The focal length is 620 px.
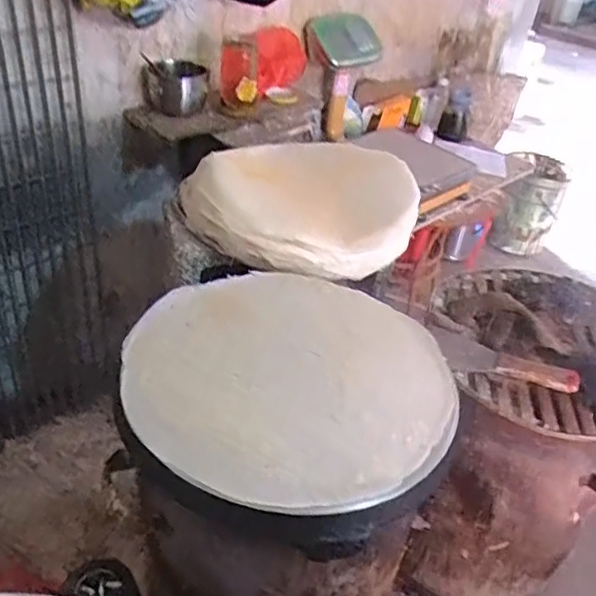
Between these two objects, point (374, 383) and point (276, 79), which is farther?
point (276, 79)

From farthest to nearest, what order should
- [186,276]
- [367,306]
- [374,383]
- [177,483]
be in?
[186,276], [367,306], [374,383], [177,483]

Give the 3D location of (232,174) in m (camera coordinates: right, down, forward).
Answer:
(-0.109, -0.207, 1.045)

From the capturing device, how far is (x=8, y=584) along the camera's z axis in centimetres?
136.0

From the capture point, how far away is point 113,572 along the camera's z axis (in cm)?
85.9

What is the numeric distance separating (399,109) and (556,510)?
1.874m

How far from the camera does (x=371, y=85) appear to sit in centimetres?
224.6

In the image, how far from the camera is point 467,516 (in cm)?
104.0

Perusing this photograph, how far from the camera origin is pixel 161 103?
5.315 ft

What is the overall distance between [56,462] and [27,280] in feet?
1.673

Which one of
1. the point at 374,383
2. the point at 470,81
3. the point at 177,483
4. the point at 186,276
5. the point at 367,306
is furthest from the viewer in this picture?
the point at 470,81

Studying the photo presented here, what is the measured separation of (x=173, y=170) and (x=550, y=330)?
117.6 centimetres

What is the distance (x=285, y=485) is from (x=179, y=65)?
4.320 ft

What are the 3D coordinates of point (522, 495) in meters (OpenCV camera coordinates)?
(0.350, 0.307, 0.970)

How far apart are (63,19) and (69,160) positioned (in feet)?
1.115

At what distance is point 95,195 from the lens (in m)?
1.703

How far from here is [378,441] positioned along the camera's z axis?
2.153 feet

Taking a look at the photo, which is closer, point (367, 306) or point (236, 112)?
point (367, 306)

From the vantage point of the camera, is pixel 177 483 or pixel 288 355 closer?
pixel 177 483

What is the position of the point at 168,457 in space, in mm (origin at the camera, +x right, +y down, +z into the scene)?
(-128, 158, 615)

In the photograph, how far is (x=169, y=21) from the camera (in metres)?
1.637

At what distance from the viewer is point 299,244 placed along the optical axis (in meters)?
0.956

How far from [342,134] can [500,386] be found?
1.592 meters
